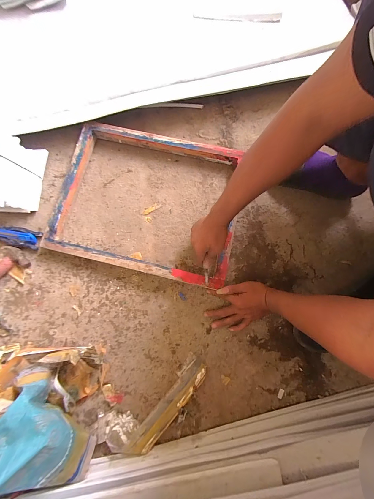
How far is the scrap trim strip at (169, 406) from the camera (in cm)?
49.8
